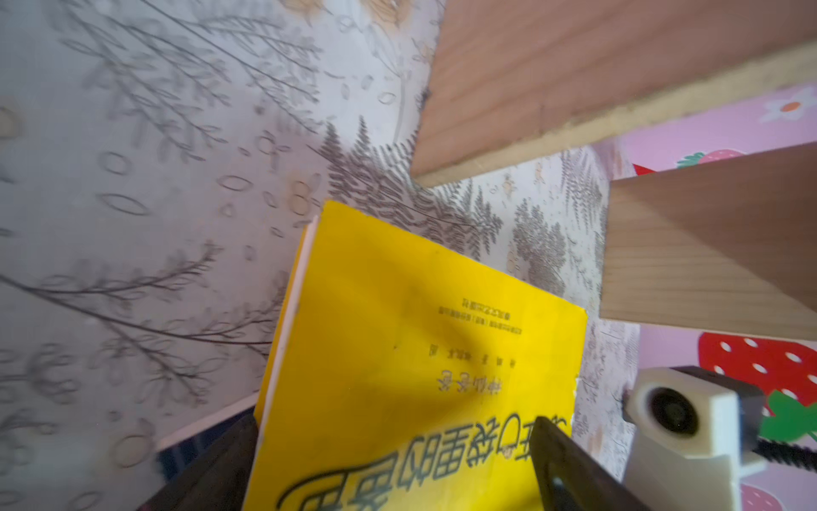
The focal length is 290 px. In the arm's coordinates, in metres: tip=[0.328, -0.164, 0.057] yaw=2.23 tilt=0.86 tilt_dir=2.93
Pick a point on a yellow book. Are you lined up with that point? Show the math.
Yellow book: at (424, 355)
Spot straight below the gripper: (382, 427)
Offset right in the image: about 0.017 m
Offset up in the image: about 0.021 m
Image right, in the arm's axes = (cos(yaw), sin(yaw)) = (cos(2.23), sin(2.23)) = (-0.612, 0.790)
Image up, in the arm's axes = (-sin(yaw), cos(yaw)) = (-0.790, -0.612)
Move = offset right * image right + offset up * image up = 0.017 * (-0.612, 0.790) + 0.021 * (-0.790, -0.612) = (-0.027, 0.001) m
Target = tip + move = (0.328, -0.164) + (-0.027, 0.001) = (0.301, -0.163) m
Length of the move = sqrt((-0.027)^2 + 0.001^2) = 0.027 m
Lined up (within 0.02 m)? 0.027 >= 0.02, so no
